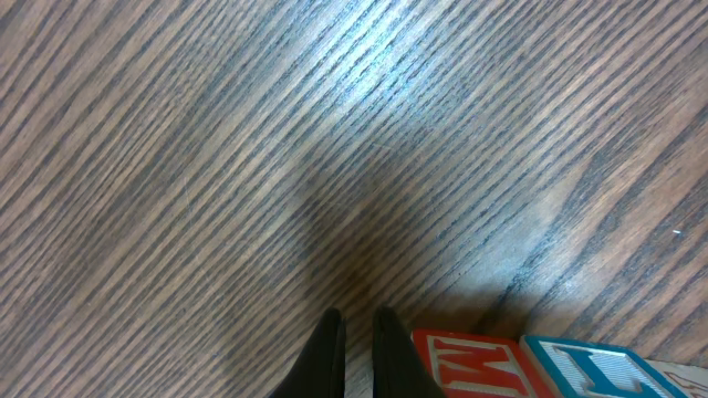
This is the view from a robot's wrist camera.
[request] Estimate how far from the lens the surface at [174, 185] is.
[reply] Roughly 107 millimetres.
[request] Depth estimate for the surface at [510, 149], please.
[reply] 96 millimetres.
[request] Checking: how far is the surface at [646, 250] from my camera right now?
[reply] I'd estimate 95 millimetres.
[request] Give the depth of the surface at [360, 283] relative to the camera.
[reply] Maybe 105 millimetres.
[request] What's the distance from my viewpoint to the surface at [644, 177]?
[reply] The camera is 93 millimetres from the surface at [644, 177].
[request] Distance of the surface at [364, 94] from the lens?
[reply] Around 98 millimetres.
[request] Calculate the distance from the surface at [646, 250] to the surface at [360, 283].
[reply] It's about 78 millimetres.
